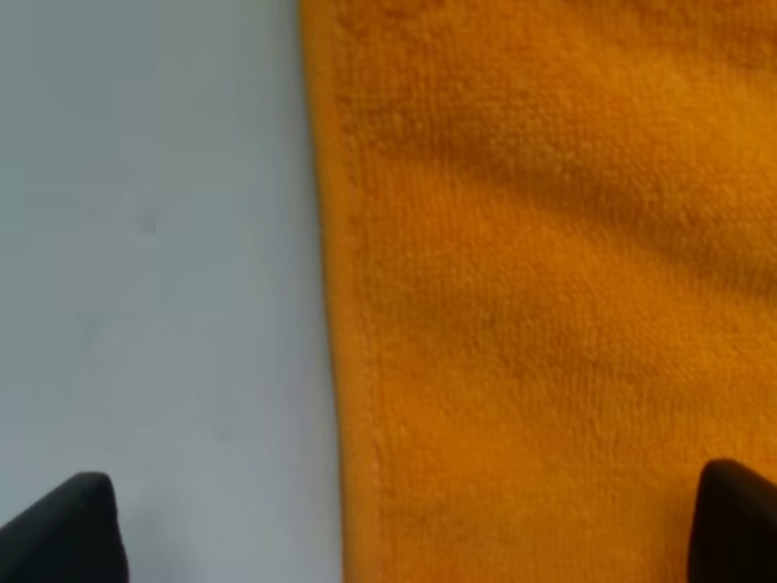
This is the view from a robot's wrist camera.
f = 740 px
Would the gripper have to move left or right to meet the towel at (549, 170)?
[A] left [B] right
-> B
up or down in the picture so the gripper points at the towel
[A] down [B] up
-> B
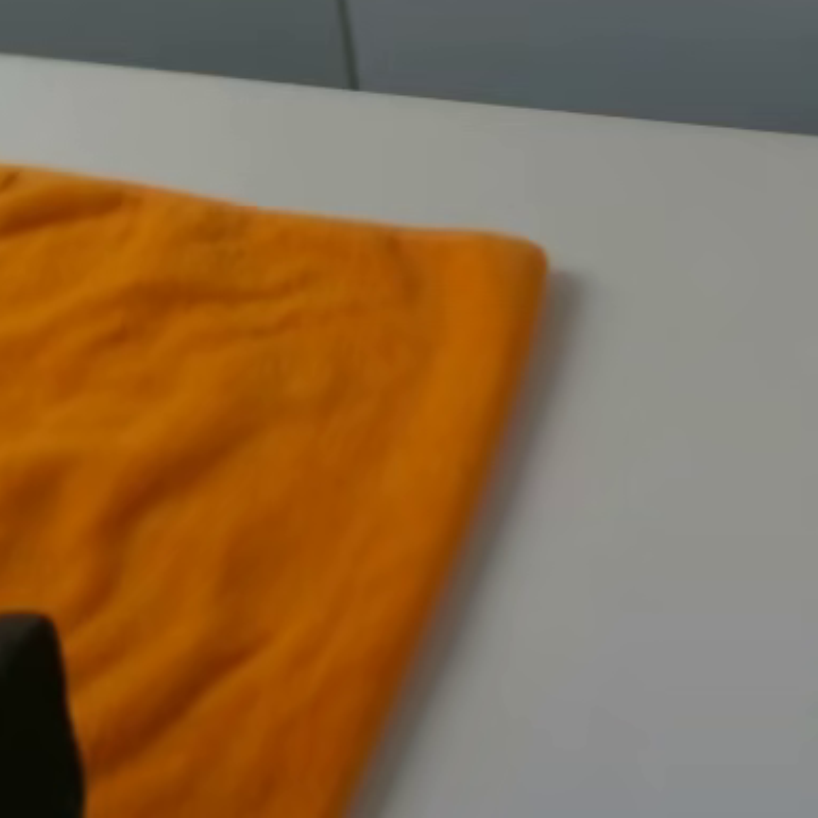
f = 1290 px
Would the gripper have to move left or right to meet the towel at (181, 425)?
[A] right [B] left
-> B
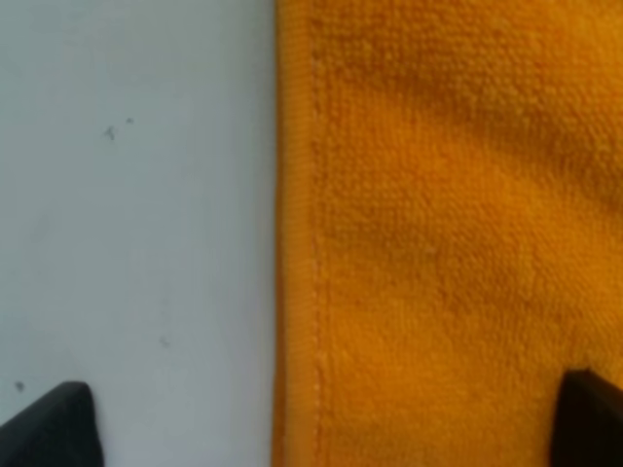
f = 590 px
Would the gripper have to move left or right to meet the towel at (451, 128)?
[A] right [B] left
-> A
